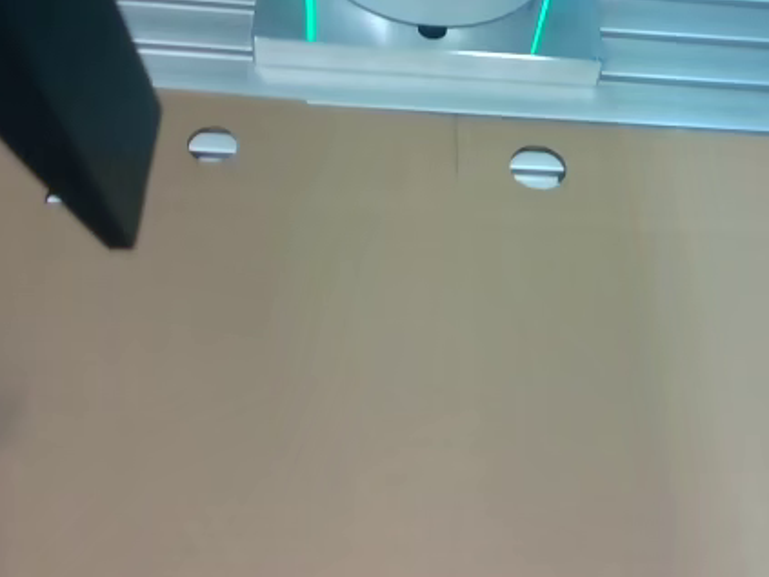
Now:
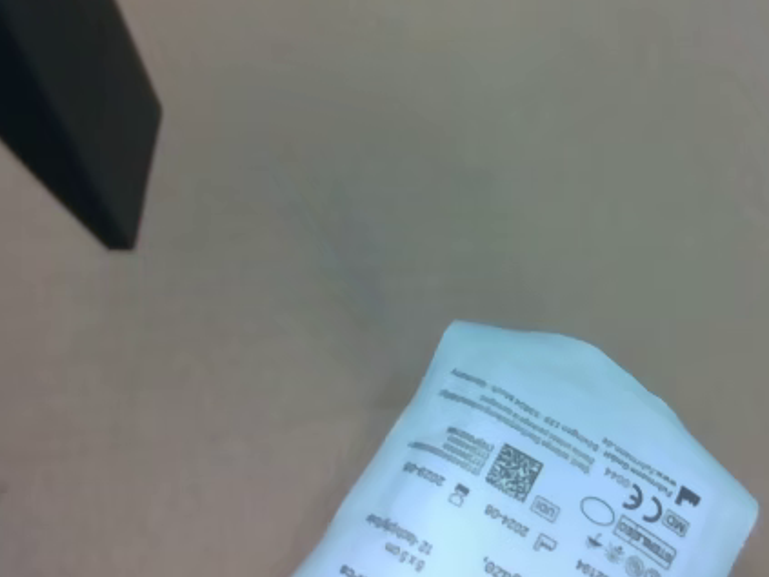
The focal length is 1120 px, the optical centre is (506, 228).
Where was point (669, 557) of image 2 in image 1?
out of view
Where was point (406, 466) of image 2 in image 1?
out of view
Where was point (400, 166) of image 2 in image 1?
out of view
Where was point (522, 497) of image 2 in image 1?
out of view
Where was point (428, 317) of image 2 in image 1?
out of view
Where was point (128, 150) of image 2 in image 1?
on the gripper
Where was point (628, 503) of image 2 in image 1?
out of view
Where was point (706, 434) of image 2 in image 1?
out of view
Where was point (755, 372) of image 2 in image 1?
out of view
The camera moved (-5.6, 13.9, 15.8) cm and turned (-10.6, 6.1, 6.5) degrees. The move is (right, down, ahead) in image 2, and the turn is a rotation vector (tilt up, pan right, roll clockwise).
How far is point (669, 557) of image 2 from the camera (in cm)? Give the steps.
Same point in image 1: out of view, so can't triangulate
Depth by eye ≈ 20.6 cm
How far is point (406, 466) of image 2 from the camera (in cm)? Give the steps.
Same point in image 1: out of view, so can't triangulate
Depth by eye ≈ 21.1 cm
